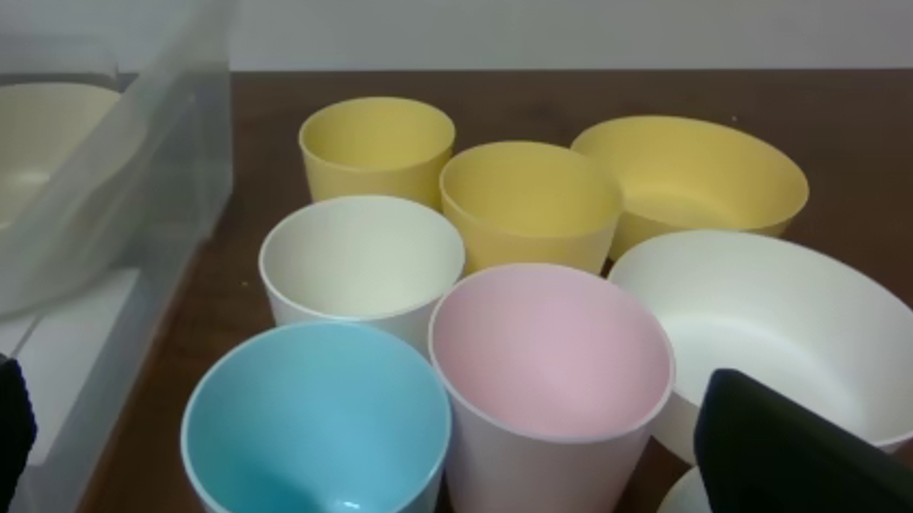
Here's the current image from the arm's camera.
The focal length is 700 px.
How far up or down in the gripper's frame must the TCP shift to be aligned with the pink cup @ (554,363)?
Move 0.104 metres down.
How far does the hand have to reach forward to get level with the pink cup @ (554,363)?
Close to 0.135 metres.
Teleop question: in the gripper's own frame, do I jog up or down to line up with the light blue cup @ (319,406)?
The gripper should go down.
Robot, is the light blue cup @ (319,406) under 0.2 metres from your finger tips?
Yes.
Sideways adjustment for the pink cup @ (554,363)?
From here, 0.074 metres to the right.
